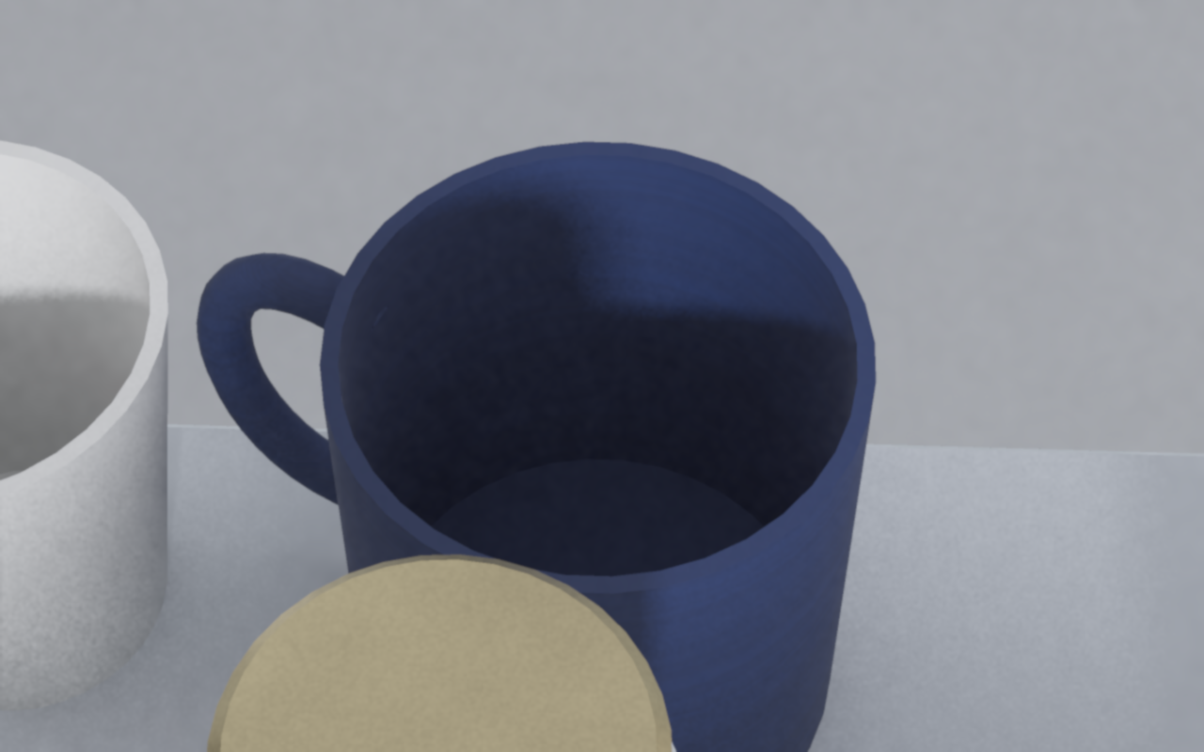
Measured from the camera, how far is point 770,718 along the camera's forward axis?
45.3 centimetres

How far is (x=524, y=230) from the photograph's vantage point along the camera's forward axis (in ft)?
1.505

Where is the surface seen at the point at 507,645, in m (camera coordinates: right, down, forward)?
(-0.012, 0.034, 0.332)

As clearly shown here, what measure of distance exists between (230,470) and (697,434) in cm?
9.6

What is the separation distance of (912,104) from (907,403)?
8.24 inches

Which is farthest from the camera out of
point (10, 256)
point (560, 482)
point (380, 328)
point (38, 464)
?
point (560, 482)

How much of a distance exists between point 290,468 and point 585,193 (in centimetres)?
8.5

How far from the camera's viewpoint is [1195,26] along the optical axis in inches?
60.05

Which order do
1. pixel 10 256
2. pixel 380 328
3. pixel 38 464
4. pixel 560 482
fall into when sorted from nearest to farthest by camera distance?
pixel 38 464 → pixel 380 328 → pixel 10 256 → pixel 560 482

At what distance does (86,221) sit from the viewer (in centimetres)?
46.1

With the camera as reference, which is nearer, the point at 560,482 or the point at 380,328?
the point at 380,328

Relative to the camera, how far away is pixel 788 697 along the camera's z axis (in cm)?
45.3

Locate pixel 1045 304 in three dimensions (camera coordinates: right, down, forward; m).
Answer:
(0.240, -0.039, 1.407)

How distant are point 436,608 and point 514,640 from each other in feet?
0.037

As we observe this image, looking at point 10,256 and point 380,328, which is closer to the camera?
point 380,328

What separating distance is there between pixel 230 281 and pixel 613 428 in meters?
0.094

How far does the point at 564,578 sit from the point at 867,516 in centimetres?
13.6

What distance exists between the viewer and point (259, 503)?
0.521m

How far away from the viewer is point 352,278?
43.0 cm

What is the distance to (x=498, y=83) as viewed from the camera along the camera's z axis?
149.8 cm

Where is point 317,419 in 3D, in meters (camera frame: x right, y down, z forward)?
(-0.149, 0.023, 1.362)

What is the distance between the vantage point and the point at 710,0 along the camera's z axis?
1.536m

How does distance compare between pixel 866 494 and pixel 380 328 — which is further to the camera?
pixel 866 494
